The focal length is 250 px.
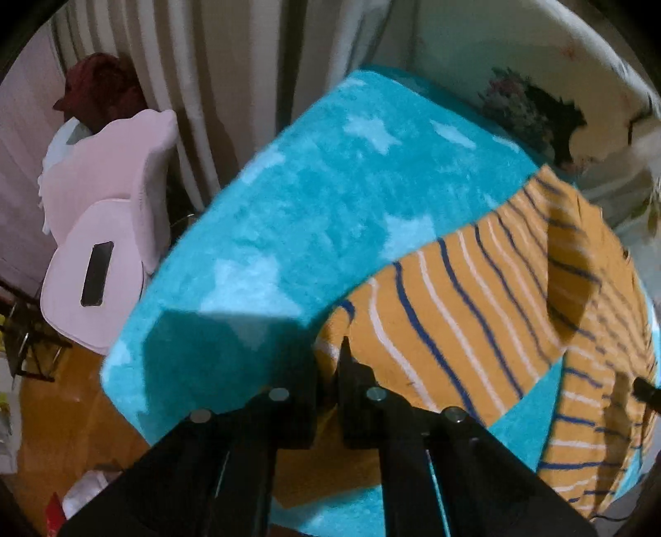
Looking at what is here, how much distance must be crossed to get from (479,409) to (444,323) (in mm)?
60

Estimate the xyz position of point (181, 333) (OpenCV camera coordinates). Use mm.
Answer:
(-80, 31, 121)

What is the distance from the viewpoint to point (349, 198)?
164 mm

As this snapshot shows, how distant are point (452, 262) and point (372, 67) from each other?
1.024 ft

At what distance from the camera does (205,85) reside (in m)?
0.440

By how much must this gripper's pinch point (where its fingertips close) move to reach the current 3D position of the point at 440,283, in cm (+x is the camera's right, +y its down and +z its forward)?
(6.9, -3.1, 1.2)

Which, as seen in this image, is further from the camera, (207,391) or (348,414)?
(207,391)

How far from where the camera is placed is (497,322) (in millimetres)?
139

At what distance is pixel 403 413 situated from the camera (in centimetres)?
6.8

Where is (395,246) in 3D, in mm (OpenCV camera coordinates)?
(43, -19, 156)

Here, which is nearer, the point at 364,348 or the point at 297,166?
the point at 364,348

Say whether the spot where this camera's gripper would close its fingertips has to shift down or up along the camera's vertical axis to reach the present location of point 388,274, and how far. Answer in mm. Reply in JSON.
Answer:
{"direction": "up", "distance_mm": 36}

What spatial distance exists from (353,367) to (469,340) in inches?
3.24

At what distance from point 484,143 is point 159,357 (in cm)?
36.1

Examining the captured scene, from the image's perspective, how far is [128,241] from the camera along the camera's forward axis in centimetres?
45.8

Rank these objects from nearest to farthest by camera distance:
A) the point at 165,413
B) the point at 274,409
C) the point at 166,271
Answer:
the point at 274,409 → the point at 165,413 → the point at 166,271

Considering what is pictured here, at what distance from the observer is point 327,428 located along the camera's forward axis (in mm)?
101

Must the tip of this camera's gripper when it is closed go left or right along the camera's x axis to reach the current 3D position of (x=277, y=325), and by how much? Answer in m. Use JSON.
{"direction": "left", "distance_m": 0.026}

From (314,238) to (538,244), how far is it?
20.2 cm

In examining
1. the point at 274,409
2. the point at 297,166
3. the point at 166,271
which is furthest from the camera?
the point at 297,166

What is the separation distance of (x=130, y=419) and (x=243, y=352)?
3.54 inches

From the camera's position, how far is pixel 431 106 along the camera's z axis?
239 mm

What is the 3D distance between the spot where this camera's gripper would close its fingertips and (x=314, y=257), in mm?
49

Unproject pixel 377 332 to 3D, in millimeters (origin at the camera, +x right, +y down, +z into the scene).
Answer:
(26, 29, 127)

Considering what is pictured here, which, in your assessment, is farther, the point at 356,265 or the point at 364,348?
the point at 356,265

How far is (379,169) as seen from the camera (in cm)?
17.6

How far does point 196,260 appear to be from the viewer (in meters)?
0.138
